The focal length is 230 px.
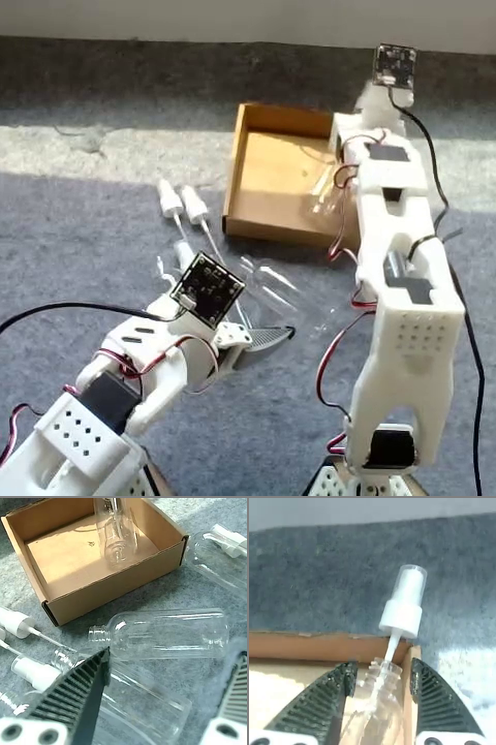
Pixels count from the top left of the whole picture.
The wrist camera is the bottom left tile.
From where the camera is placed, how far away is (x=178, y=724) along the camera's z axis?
0.182 meters

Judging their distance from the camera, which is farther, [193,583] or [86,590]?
[193,583]

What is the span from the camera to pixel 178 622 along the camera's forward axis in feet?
0.745

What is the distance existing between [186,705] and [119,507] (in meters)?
0.235

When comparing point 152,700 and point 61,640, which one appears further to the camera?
point 61,640

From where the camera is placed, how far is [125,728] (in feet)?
0.599

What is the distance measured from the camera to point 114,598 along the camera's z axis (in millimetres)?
245

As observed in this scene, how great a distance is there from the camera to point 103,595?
0.229 m

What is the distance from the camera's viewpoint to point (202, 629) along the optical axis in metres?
0.222

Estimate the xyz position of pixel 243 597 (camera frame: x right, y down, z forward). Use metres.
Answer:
(0.120, -0.024, 0.237)

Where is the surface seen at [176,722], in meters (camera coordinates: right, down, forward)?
(0.041, 0.078, 0.183)

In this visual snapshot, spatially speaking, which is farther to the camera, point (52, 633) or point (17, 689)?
point (52, 633)

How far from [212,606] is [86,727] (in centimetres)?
18.4

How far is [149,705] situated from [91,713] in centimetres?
10.0

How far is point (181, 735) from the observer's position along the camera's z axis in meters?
0.178

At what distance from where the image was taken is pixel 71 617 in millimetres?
230

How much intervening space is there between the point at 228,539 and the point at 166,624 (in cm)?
12.3
